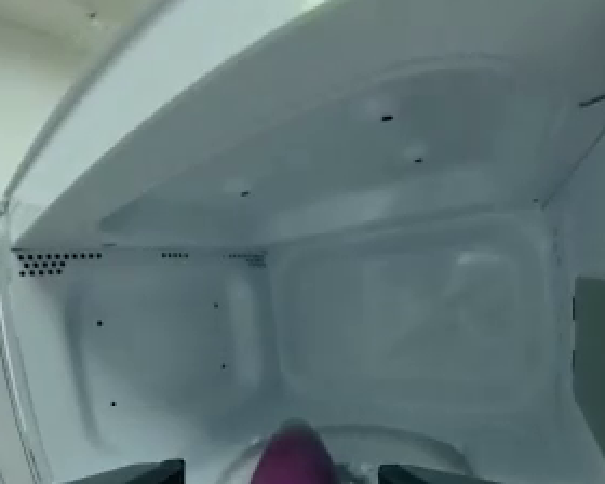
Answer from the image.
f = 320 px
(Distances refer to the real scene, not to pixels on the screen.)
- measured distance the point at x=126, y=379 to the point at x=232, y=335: 5 in
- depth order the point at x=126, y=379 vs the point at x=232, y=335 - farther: The point at x=232, y=335
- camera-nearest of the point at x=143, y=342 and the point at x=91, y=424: The point at x=91, y=424
